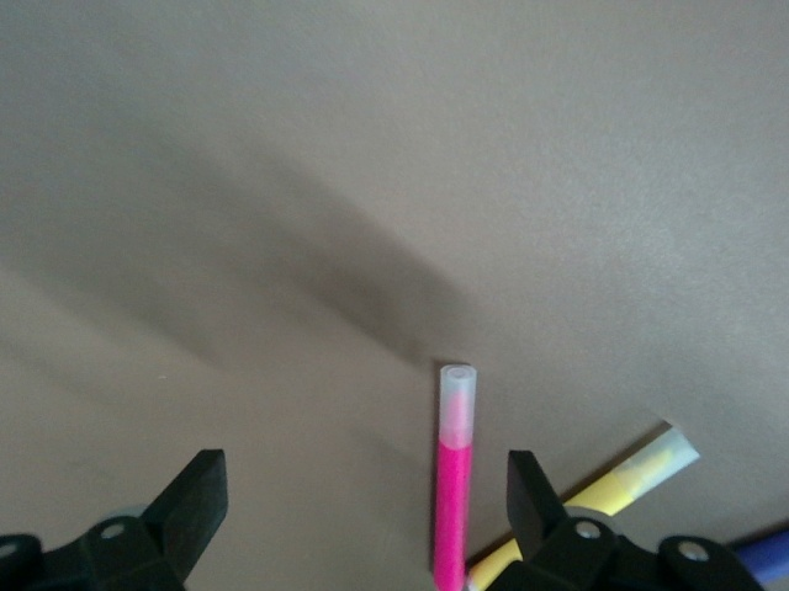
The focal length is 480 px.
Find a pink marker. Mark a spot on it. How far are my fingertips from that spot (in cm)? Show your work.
Where the fingertips would meet: pixel (367, 481), depth ~ 16.4 cm
Pink marker: pixel (453, 493), depth ~ 22.5 cm
Ahead = object depth - fingertip depth = 22.5 - 16.4 = 6.1 cm
Right of the fingertips ~ 3.6 cm
Down from the fingertips ~ 2.9 cm
Total distance = sqrt(ahead**2 + right**2 + down**2) = sqrt(6.1**2 + 3.6**2 + 2.9**2) = 7.7 cm
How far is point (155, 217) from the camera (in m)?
0.197
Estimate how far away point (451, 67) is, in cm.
17.0
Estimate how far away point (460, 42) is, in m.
0.167
